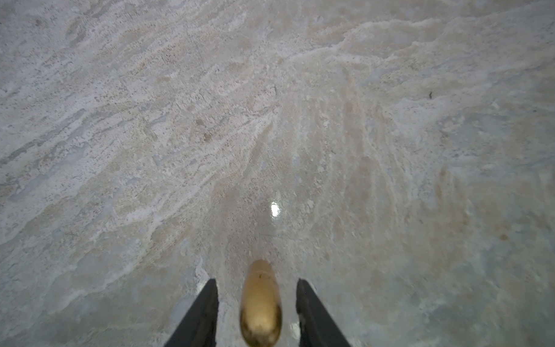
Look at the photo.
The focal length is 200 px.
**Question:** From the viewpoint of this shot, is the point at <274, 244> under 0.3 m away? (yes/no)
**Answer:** Yes.

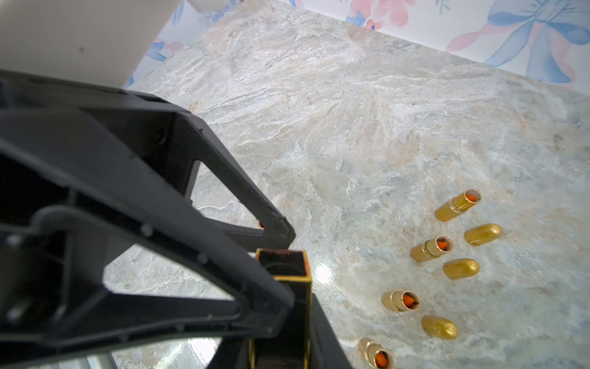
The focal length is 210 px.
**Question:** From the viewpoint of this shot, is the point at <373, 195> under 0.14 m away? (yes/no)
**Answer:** No.

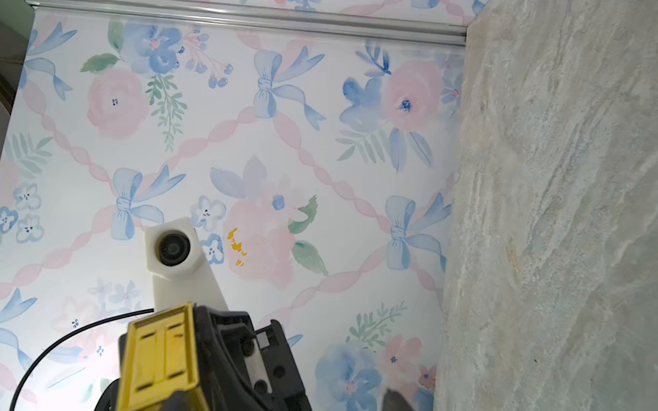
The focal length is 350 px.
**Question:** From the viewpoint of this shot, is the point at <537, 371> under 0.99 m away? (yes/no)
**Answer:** Yes.

